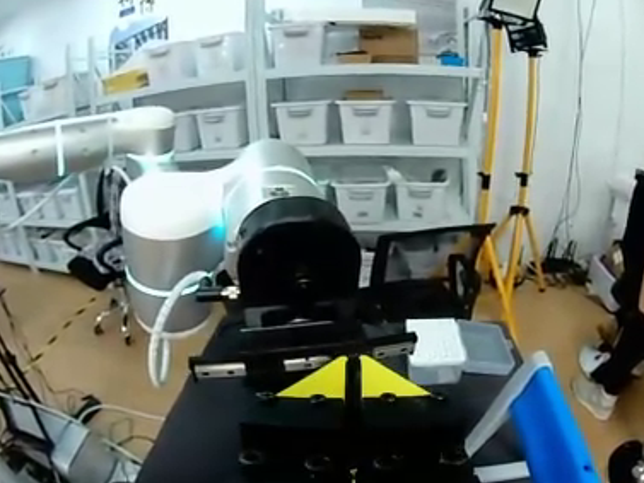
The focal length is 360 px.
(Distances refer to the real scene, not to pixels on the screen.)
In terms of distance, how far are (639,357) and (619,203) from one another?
1.267m

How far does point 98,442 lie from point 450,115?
2090 mm

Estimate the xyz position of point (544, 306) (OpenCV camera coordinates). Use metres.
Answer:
(1.430, 0.437, 2.001)

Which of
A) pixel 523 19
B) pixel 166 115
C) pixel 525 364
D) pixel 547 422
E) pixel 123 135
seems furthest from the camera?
pixel 523 19

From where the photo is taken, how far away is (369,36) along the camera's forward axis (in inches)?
70.67

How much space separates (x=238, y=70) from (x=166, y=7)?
1.066 meters

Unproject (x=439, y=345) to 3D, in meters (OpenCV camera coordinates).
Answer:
(0.220, 0.199, 0.639)

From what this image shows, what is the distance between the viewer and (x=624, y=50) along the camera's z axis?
5.336 feet

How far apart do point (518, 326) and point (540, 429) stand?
1.906 m

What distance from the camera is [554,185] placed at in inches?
84.00

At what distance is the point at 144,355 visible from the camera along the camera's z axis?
1.801 m

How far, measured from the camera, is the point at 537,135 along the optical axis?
6.668 feet

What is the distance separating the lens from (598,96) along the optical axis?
182.3 cm

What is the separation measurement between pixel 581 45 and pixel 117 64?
11.176ft

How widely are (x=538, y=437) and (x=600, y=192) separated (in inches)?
104.44

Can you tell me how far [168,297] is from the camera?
0.309 metres

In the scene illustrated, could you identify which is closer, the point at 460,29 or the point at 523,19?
the point at 523,19

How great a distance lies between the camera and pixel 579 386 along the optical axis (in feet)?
4.282

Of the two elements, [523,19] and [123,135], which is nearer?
[123,135]

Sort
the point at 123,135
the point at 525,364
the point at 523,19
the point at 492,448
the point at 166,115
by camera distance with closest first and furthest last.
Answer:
the point at 525,364 < the point at 492,448 < the point at 123,135 < the point at 166,115 < the point at 523,19

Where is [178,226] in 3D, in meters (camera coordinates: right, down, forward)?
(-0.131, -0.013, 0.311)

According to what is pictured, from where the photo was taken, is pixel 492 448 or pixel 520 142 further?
pixel 520 142

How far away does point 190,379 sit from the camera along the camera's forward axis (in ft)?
2.207
